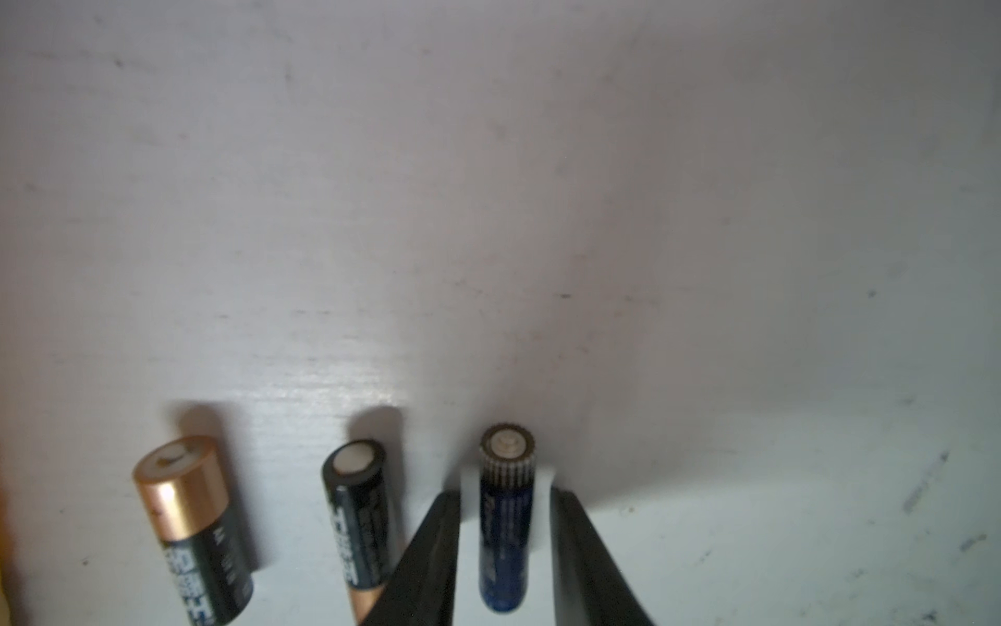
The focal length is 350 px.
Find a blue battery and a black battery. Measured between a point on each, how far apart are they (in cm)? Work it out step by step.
Blue battery: pixel (503, 541), depth ~ 8.1 cm
Black battery: pixel (360, 514), depth ~ 7.8 cm
Difference across the image ~ 3.3 cm
Depth difference = 8.1 - 7.8 = 0.3 cm
Total distance = sqrt(difference across the image**2 + depth difference**2) = sqrt(3.3**2 + 0.3**2) = 3.3 cm
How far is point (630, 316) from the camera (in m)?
0.076
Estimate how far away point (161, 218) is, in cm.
6.6
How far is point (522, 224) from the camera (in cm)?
6.9
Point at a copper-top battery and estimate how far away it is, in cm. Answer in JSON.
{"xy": [190, 520], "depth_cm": 7.8}
